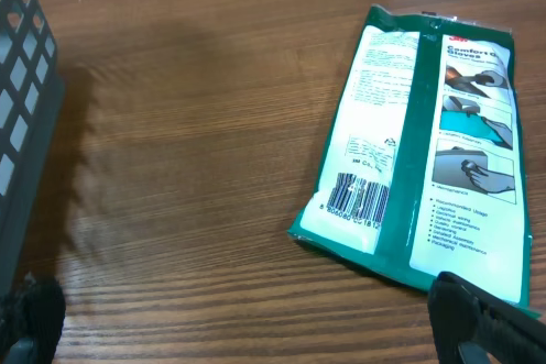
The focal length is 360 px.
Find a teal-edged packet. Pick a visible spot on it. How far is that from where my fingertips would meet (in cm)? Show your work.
Where the fingertips would meet: pixel (246, 293), depth ≈ 9.5 cm
Teal-edged packet: pixel (415, 210), depth ≈ 22.7 cm
Ahead = object depth - fingertip depth = 22.7 - 9.5 = 13.2 cm
Right of the fingertips ≈ 10.7 cm
Down from the fingertips ≈ -0.6 cm
Total distance = sqrt(ahead^2 + right^2 + down^2) = sqrt(13.2^2 + 10.7^2 + (-0.6)^2) = 17.0 cm
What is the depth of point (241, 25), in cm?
40.0
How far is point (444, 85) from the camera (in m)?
0.288
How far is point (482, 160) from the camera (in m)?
0.244
